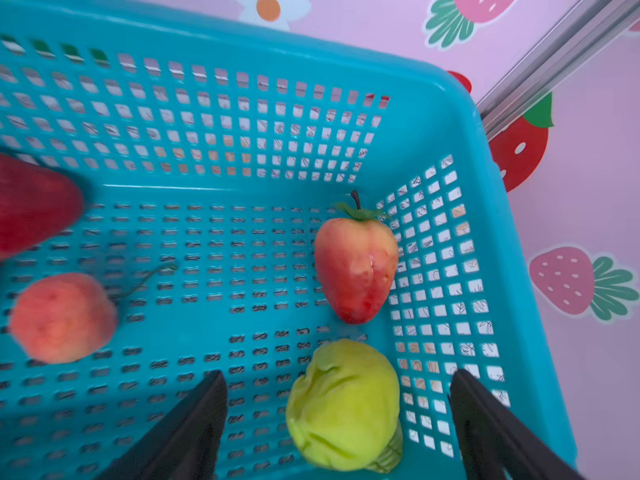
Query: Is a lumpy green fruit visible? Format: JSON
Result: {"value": true}
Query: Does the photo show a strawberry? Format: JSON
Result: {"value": true}
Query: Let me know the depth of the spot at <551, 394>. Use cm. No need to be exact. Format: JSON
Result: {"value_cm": 12}
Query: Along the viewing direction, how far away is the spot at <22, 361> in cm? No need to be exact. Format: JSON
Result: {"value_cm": 17}
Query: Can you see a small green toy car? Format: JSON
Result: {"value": false}
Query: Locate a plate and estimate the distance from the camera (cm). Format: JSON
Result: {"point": null, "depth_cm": null}
